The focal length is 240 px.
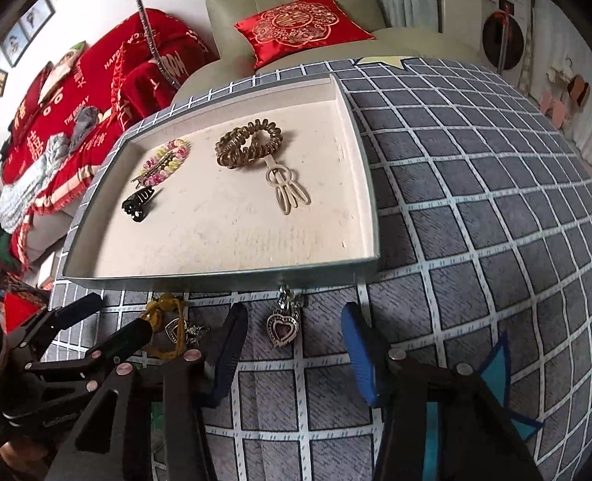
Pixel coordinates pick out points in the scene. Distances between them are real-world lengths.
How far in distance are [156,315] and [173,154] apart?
7.25 inches

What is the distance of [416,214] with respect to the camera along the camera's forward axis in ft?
0.475

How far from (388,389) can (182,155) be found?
0.881 feet

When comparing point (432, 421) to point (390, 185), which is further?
point (390, 185)

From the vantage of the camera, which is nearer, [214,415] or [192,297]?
[214,415]

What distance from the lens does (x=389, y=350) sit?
0.257 feet

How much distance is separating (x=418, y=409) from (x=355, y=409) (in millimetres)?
64

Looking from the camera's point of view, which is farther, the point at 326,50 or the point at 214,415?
the point at 326,50

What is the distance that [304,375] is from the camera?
0.113 m

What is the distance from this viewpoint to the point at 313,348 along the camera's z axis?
120 millimetres

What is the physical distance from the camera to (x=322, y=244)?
0.147m

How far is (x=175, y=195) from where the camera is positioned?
7.94 inches

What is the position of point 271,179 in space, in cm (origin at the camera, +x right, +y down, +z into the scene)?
(-1.9, -4.7, 18.2)

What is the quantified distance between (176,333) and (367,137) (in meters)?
0.214

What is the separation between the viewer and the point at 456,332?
0.342 feet

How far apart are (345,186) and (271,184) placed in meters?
0.055

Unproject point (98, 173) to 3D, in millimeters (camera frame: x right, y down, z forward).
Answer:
(-348, -123, 305)

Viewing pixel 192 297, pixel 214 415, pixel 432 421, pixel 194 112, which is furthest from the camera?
pixel 194 112

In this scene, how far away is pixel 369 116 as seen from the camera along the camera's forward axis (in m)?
0.204

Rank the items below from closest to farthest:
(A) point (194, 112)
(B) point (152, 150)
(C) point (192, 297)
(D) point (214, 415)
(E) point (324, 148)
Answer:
1. (D) point (214, 415)
2. (C) point (192, 297)
3. (E) point (324, 148)
4. (A) point (194, 112)
5. (B) point (152, 150)

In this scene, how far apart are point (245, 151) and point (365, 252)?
12.2 centimetres

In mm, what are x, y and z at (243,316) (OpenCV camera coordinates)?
(-26, 38, 113)

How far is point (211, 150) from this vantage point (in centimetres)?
22.4
